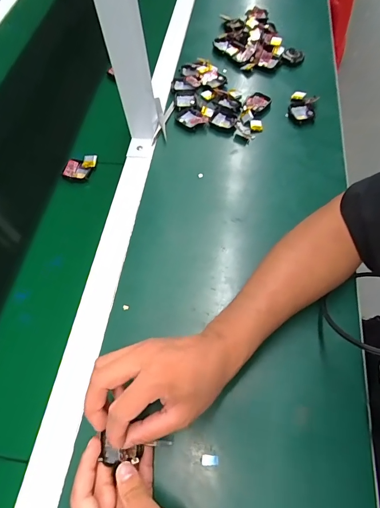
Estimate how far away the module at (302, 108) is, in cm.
57.0
